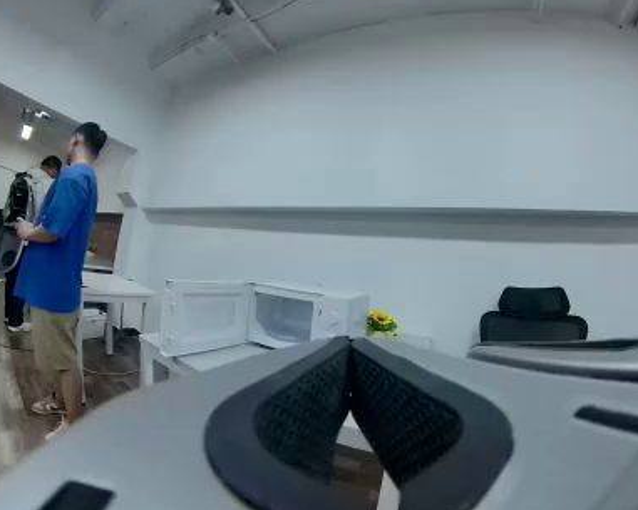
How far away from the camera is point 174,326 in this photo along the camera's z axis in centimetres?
78.1

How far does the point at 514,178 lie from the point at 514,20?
1.359 meters

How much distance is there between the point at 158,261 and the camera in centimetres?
258.7

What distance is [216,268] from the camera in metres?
2.187

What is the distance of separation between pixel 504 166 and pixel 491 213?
283 mm

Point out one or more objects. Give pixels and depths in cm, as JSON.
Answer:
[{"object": "microwave", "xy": [260, 313], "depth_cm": 114.9}]

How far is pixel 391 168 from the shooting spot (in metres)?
1.423

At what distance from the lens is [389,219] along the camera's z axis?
61.46 inches

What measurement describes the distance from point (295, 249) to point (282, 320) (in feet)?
2.193

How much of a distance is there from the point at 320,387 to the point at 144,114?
3549mm

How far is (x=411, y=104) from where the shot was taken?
4.555 feet

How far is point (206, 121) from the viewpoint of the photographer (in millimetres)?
2262

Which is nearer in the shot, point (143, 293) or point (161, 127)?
point (143, 293)

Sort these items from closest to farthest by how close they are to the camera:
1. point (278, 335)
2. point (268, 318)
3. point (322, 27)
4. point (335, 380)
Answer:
point (335, 380) → point (278, 335) → point (268, 318) → point (322, 27)

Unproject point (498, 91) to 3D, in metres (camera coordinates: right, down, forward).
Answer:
(1.114, -1.013, 1.141)

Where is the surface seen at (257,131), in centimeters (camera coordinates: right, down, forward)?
(-53.5, -101.2, 193.1)

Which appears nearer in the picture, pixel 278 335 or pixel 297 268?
pixel 278 335

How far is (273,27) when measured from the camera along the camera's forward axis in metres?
1.731
